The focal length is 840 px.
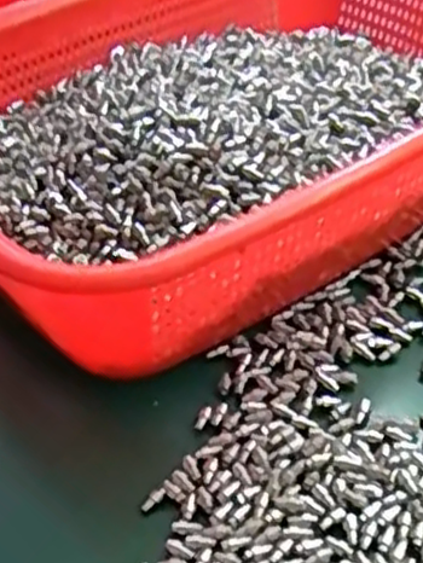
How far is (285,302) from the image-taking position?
343 millimetres

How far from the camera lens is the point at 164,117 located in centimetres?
36.2

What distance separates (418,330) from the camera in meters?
0.33

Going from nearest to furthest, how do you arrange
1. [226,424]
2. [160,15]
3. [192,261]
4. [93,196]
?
[192,261] → [226,424] → [93,196] → [160,15]

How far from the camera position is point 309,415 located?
30.6 centimetres

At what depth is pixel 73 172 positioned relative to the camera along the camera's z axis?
36.2cm

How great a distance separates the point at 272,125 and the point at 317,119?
0.083ft

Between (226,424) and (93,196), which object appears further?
(93,196)

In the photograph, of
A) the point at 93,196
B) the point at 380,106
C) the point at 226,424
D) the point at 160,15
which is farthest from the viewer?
the point at 160,15

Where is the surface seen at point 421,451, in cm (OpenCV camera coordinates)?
(7.4, 6.0, 29.0)

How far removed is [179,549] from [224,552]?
0.01m

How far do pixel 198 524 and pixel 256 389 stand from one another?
0.06 metres

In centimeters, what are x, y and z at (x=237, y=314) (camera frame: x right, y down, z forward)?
(1.0, 1.3, 32.6)

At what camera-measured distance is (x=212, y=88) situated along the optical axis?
1.283 ft

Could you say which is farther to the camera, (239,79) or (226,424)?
(239,79)

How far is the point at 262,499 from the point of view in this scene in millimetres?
278

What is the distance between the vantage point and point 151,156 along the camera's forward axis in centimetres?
35.1

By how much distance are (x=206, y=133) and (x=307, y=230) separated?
0.07 meters

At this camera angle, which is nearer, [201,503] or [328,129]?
[201,503]

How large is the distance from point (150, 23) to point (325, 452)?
278 mm

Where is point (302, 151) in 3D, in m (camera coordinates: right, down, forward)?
(0.040, -0.057, 0.369)

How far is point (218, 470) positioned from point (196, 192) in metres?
0.12

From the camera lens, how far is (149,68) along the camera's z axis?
16.75 inches
